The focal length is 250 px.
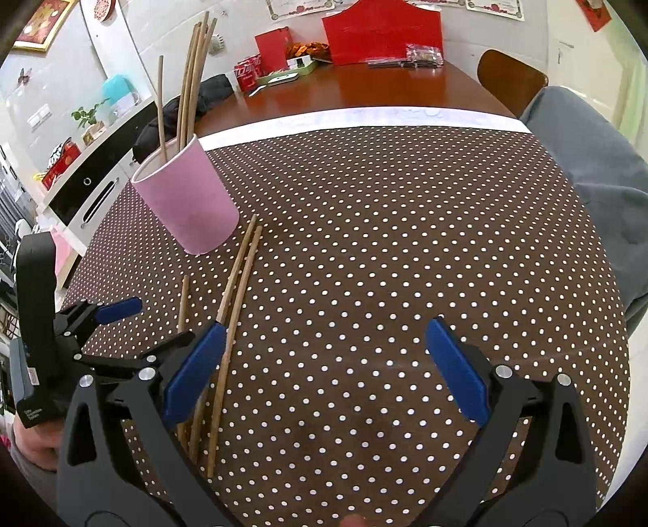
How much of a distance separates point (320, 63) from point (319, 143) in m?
0.728

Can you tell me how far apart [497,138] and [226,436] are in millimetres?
445

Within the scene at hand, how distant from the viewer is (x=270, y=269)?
0.210m

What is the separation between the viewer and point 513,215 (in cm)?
18.7

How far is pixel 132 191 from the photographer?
15.73 inches

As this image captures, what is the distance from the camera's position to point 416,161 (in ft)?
0.859

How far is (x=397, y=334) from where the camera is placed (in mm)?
154

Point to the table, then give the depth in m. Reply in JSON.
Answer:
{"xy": [364, 87], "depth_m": 0.475}

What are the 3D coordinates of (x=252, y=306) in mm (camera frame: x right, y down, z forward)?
(-58, 45, 191)

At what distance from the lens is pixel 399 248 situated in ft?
0.640

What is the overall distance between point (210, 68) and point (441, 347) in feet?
4.532

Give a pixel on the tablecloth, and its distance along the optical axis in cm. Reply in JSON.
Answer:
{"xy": [405, 243], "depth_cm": 19.7}

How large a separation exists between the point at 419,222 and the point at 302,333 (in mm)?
134

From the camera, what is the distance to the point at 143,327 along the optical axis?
0.199 meters

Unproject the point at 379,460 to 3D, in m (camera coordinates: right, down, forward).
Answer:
(0.032, 0.124, 0.106)

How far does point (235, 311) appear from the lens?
0.611ft

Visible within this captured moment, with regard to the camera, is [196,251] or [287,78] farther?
[287,78]

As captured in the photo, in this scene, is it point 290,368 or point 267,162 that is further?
point 267,162

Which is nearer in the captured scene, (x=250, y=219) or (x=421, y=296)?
(x=421, y=296)
